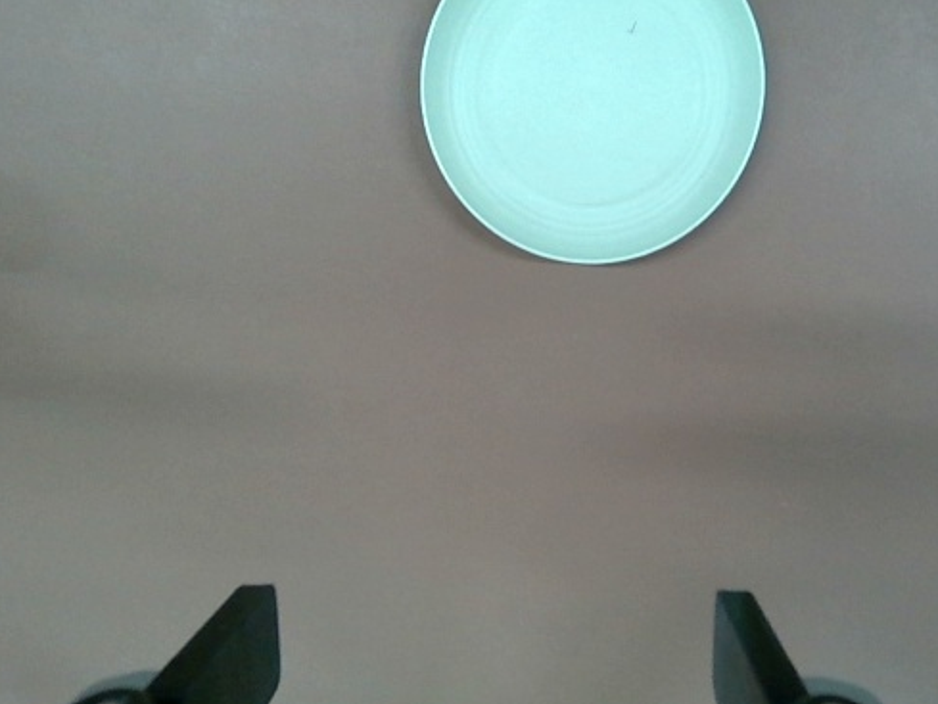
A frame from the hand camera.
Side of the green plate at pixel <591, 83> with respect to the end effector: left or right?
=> Right
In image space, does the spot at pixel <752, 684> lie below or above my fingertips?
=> Below
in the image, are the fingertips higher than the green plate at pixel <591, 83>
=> No
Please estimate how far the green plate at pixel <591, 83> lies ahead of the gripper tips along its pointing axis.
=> ~0.362 meters
